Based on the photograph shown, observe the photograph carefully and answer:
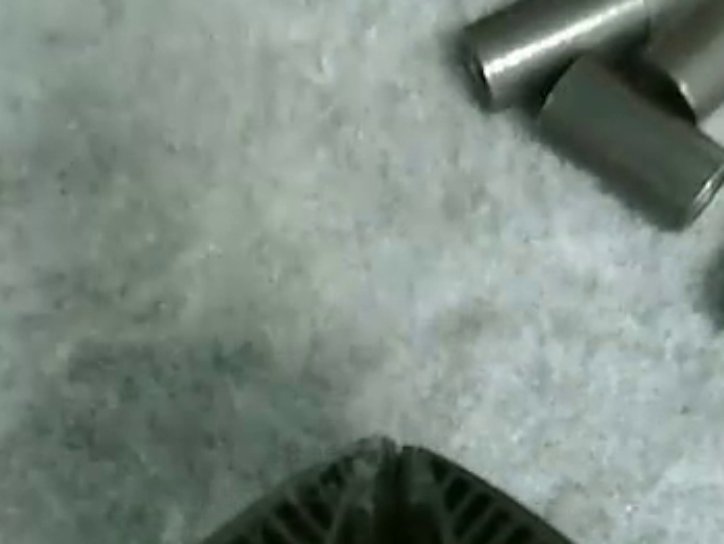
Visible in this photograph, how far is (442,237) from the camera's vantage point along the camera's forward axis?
0.181 meters

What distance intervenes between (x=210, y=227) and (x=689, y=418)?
0.099 m

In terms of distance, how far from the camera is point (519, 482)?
0.535 feet

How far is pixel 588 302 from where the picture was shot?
0.564ft

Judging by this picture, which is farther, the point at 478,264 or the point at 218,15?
the point at 218,15

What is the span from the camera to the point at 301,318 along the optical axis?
7.09 inches

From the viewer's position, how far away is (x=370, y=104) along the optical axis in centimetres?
19.4

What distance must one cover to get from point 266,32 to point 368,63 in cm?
2.4

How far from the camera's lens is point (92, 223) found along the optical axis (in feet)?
0.639

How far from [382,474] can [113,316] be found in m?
0.086

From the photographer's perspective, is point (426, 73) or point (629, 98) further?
point (426, 73)

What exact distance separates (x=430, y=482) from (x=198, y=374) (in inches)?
2.96

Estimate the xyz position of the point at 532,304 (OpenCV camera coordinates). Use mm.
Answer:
(32, 6, 174)

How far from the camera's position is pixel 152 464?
0.574 feet

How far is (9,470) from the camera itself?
0.179 m

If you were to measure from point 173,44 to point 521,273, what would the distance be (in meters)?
0.091

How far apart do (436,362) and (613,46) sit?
7.1cm

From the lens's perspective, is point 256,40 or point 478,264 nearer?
point 478,264

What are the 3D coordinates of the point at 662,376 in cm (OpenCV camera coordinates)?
(5.4, 1.9, 16.5)

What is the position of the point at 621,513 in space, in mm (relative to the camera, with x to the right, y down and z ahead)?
(45, 42, 158)

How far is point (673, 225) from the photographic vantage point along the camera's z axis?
16.7 cm
